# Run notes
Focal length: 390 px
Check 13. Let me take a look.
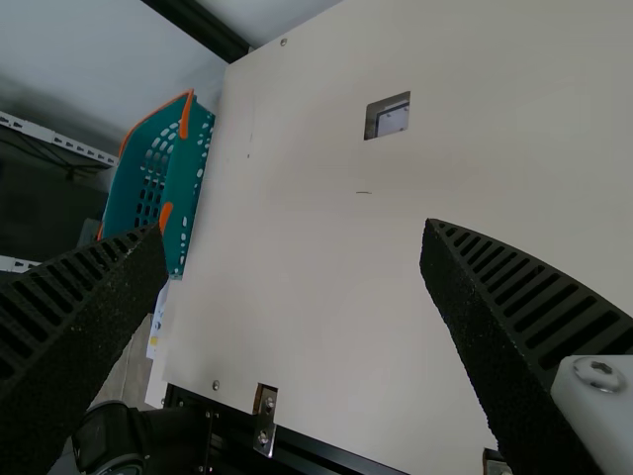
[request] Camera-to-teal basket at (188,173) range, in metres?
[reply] Somewhere near 0.715 meters.
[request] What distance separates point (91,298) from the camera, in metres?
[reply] 0.079 meters or so.
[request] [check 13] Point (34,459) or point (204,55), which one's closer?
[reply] Pretty sure it's point (34,459).
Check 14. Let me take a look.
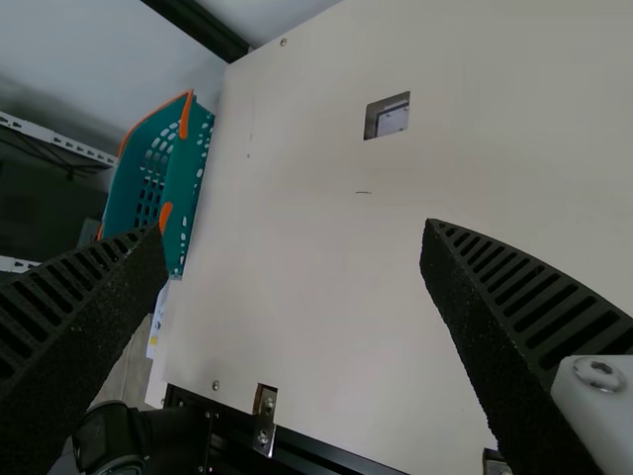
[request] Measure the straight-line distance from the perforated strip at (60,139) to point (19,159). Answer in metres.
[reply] I'd say 0.211 meters.
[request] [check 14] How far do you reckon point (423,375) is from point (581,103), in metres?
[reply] They're about 0.279 meters apart.
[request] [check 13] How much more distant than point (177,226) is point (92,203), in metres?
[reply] Roughly 0.625 meters farther from the camera.
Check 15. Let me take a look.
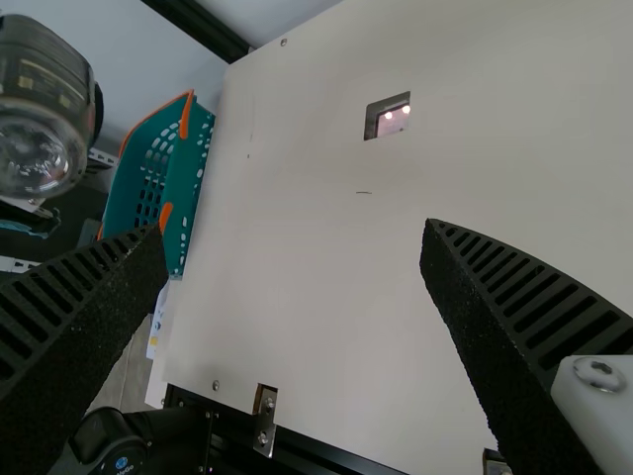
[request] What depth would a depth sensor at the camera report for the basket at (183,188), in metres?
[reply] The camera is 0.704 meters from the basket at (183,188).
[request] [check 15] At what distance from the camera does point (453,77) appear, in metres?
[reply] 0.424 meters or so.
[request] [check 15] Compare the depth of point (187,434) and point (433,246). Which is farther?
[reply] Point (187,434) sits farther back.
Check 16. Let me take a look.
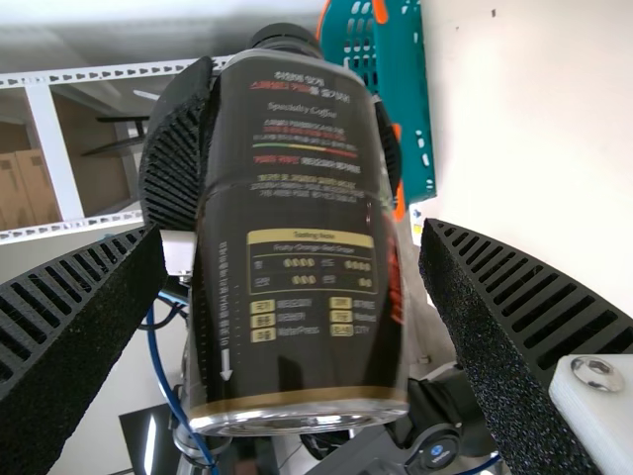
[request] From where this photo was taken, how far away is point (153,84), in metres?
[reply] Point (153,84) sits about 1.065 meters away.
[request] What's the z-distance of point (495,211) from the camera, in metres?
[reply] 0.436 meters or so.
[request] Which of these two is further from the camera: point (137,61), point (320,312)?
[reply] Point (137,61), it's more distant.
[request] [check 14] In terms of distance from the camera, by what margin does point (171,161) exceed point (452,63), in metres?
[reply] Point (171,161) is 0.264 meters farther back.
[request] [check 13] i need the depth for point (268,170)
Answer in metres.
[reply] It's 0.602 meters away.
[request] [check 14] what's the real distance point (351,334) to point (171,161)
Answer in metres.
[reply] It's about 0.466 meters.
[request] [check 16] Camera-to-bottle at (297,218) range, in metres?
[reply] Looks like 0.089 meters.
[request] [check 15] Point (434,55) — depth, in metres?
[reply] Around 0.447 meters.
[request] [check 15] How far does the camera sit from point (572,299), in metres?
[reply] It's about 0.075 meters away.
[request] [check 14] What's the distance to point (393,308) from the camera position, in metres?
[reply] Looks like 0.403 meters.
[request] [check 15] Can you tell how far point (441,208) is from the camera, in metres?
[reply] Somewhere near 0.395 meters.
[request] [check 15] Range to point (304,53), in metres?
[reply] I'd say 0.616 meters.
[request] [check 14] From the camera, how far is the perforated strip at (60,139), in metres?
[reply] Roughly 1.114 meters.
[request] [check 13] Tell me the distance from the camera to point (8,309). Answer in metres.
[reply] Roughly 0.070 meters.
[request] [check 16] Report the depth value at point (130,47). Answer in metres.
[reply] Roughly 1.144 meters.
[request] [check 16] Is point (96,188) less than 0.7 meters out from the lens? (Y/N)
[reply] N
